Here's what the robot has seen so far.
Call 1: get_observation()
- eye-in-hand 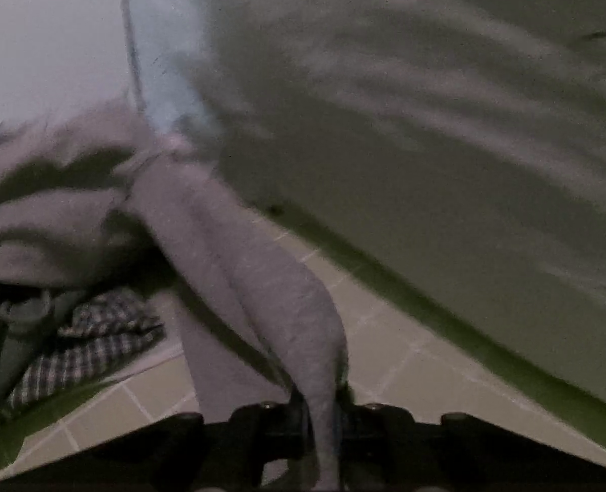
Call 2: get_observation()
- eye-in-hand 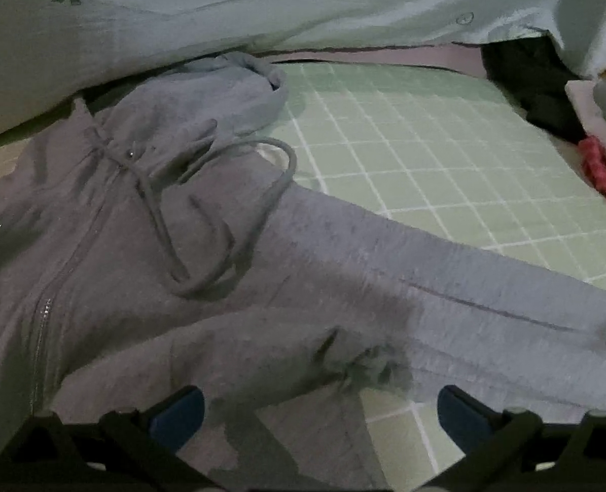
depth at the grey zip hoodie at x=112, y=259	22.2 cm
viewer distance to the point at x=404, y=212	28.2 cm
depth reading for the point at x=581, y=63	39.3 cm
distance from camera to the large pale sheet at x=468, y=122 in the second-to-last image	14.8 cm
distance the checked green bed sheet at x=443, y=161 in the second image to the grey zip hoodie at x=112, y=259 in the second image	28.8 cm
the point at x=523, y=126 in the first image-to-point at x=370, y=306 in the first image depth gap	9.8 cm
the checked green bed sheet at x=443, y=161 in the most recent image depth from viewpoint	33.5 cm
